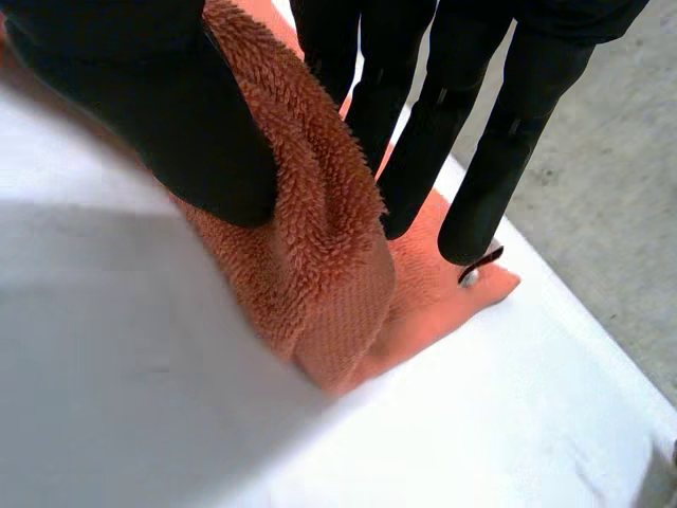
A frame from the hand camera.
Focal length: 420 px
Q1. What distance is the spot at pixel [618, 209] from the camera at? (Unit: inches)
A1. Its depth is about 19.9 inches.

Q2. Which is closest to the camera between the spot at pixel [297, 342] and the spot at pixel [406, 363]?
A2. The spot at pixel [297, 342] is nearer the lens.

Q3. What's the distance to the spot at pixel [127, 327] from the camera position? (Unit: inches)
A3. Estimated at 3.6 inches.

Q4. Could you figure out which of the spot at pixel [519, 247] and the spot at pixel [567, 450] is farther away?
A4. The spot at pixel [519, 247] lies farther out.

